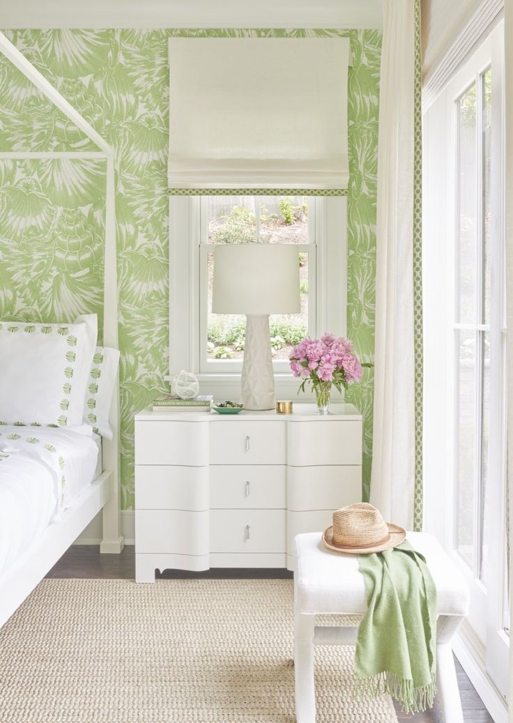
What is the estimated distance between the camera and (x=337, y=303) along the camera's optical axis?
3.49 meters

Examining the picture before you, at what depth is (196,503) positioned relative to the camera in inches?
118

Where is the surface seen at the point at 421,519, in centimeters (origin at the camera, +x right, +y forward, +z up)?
(61, 255, -58)

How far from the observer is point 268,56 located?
11.2 feet

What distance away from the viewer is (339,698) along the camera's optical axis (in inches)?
82.4

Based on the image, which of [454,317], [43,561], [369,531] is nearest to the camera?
[369,531]

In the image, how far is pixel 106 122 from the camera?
3490 mm

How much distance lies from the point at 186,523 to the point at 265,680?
933 millimetres

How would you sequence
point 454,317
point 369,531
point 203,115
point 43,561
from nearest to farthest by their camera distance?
point 369,531 < point 43,561 < point 454,317 < point 203,115

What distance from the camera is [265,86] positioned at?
341 centimetres

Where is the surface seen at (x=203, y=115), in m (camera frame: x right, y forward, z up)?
(-0.26, 3.41, 1.22)

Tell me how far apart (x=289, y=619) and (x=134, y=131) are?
2434 mm

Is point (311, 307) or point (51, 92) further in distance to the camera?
point (311, 307)

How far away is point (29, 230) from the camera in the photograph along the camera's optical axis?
11.6 ft

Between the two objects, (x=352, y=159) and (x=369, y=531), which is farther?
(x=352, y=159)

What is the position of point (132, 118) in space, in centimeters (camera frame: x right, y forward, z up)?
(-63, 349, 123)

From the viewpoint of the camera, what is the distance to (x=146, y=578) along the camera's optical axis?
3023 mm

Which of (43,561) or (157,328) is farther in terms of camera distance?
(157,328)

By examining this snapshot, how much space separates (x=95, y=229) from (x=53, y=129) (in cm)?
54

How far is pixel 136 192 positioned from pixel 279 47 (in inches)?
39.6

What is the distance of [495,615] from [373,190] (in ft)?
7.01

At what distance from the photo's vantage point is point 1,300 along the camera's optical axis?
3.53 meters

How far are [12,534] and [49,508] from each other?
41 cm
